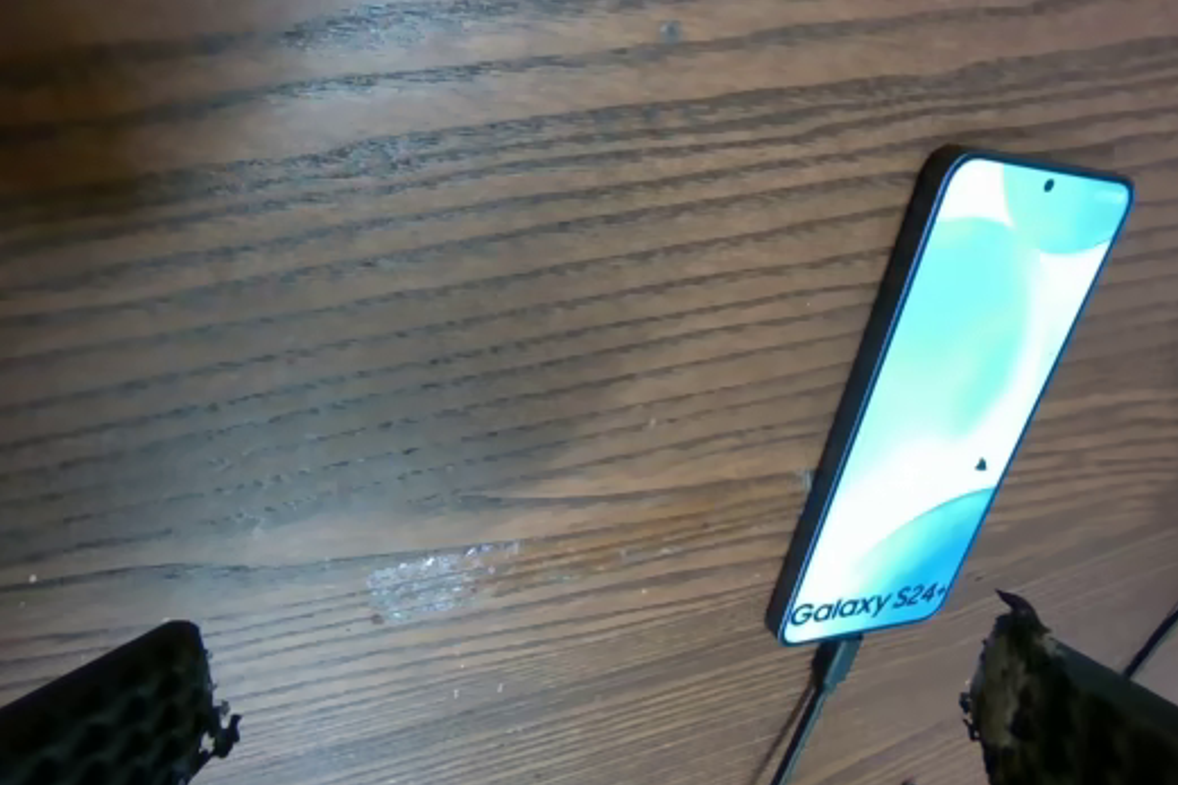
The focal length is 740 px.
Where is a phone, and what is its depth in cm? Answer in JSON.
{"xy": [1014, 220], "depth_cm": 19.0}
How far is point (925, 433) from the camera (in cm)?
21.6
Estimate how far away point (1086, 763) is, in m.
0.07
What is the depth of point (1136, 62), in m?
0.19
